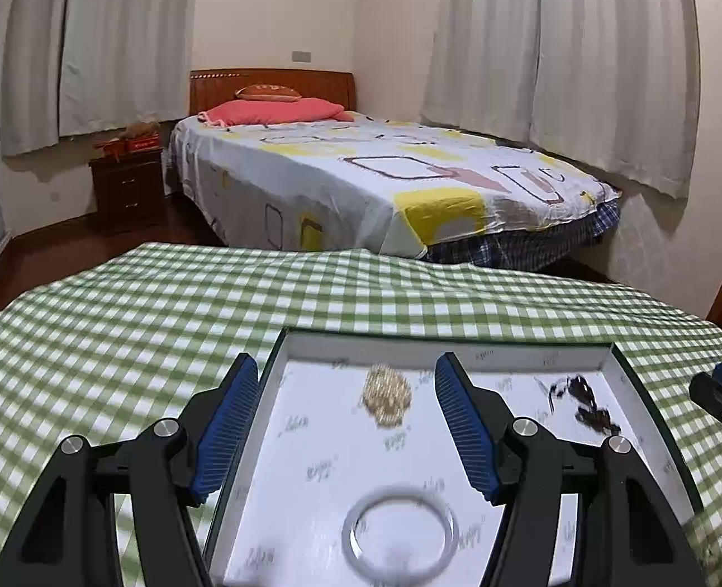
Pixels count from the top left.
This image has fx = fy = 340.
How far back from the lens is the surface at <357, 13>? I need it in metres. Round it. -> 2.21 metres.
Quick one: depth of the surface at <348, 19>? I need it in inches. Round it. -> 88 inches.
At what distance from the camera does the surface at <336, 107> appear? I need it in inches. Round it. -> 80 inches.
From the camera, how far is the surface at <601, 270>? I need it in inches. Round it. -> 58 inches.
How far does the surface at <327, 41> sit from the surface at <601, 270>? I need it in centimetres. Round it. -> 259 centimetres.
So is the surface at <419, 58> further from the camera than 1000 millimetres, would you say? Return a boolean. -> True
